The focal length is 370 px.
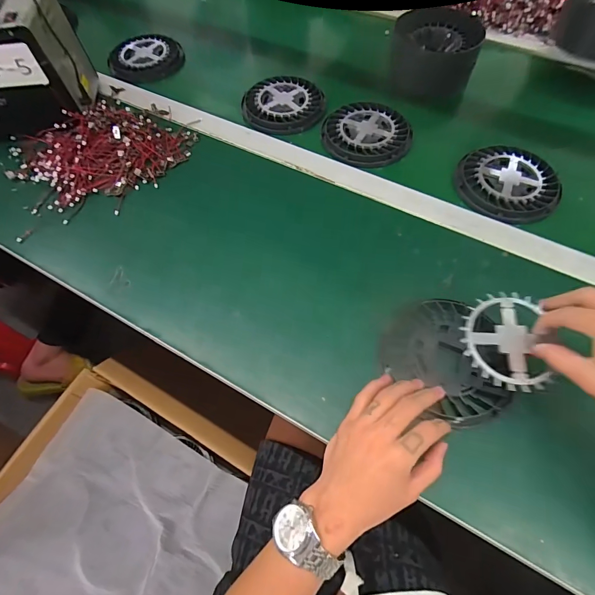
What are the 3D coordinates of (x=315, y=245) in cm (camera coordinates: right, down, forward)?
(2.2, -6.6, 46.3)

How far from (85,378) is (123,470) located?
0.196 meters

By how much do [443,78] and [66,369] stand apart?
1259 millimetres

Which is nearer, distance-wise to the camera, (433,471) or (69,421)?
(433,471)

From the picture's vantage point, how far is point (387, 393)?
0.332 metres

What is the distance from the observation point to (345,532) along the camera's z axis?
295 millimetres

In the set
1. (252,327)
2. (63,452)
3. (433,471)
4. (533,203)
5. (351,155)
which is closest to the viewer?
(433,471)

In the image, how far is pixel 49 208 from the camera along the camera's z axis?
506mm

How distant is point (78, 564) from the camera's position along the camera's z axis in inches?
25.02

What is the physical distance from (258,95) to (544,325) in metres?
0.539

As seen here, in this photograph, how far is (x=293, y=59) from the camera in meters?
1.079

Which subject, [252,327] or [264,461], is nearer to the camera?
[252,327]

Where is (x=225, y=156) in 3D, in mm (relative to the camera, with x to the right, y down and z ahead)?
(-108, -210, 545)

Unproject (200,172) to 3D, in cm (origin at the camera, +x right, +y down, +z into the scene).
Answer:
(-14.1, -18.2, 53.1)

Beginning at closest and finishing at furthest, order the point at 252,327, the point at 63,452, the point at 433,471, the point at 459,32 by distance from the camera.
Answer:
the point at 433,471, the point at 252,327, the point at 459,32, the point at 63,452

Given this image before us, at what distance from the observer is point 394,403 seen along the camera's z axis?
0.319 metres

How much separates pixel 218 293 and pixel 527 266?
36.4 cm

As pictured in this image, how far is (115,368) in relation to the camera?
76.3 centimetres

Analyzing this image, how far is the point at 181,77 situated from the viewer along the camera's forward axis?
4.515ft

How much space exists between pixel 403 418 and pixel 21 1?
2.245ft

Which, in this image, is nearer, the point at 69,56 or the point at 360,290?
the point at 360,290

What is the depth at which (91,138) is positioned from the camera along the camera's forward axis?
537 millimetres

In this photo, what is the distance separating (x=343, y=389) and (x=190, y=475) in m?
0.470
